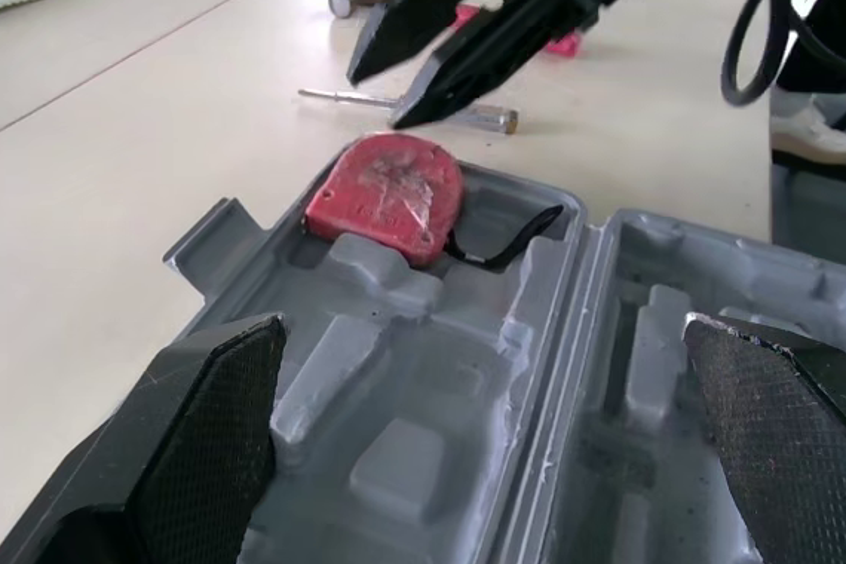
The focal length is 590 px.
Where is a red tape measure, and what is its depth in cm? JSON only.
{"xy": [385, 198], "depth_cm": 25.0}
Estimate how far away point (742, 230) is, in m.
0.290
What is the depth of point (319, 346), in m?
0.205
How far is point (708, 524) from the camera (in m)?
0.179
